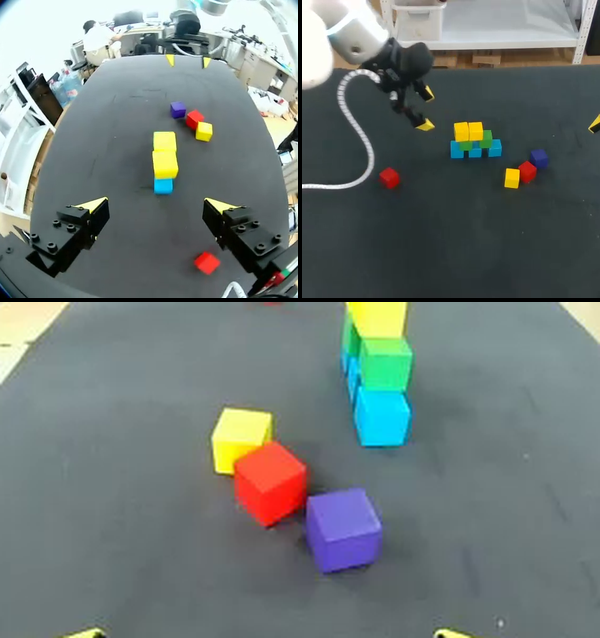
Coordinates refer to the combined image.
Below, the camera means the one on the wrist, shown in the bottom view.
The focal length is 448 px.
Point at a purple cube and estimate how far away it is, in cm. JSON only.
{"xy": [341, 527], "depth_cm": 21.6}
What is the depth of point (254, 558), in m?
0.24
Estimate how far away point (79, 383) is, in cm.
35.9
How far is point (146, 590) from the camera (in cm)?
22.2
